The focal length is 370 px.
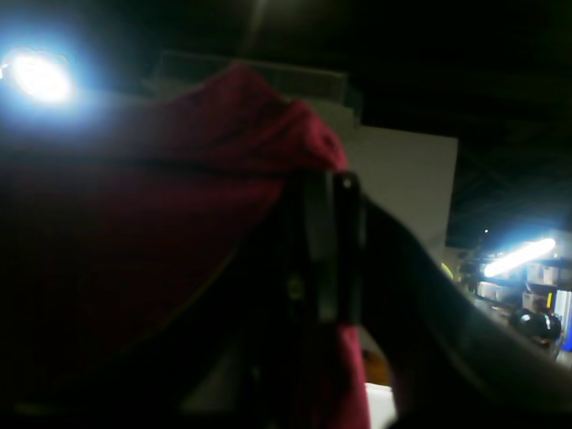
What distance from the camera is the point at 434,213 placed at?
102.51 inches

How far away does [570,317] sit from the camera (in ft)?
4.617

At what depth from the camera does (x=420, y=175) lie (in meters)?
2.667

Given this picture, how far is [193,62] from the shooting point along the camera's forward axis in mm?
2643

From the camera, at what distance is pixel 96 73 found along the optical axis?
2.737 m

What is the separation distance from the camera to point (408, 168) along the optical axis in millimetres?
2677
